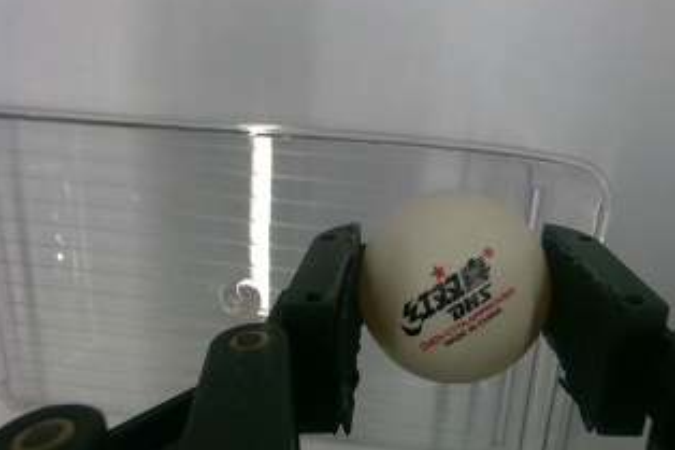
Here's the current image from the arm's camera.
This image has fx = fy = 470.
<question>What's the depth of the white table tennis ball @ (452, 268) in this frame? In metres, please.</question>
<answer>That's 0.083 metres.</answer>
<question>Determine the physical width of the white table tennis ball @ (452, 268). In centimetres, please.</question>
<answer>I'd say 3.7 centimetres.</answer>
